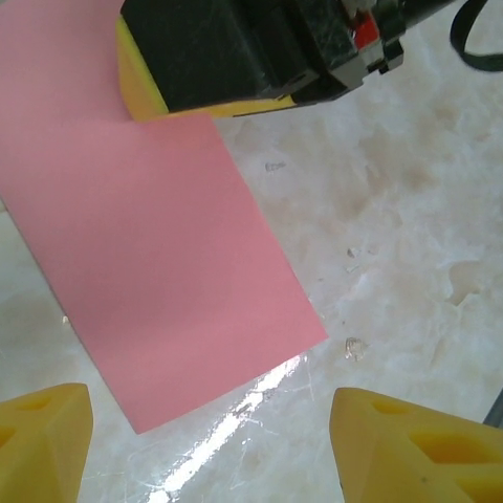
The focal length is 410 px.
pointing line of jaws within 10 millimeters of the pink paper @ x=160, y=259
nope
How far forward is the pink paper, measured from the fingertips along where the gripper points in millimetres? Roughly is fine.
111 millimeters
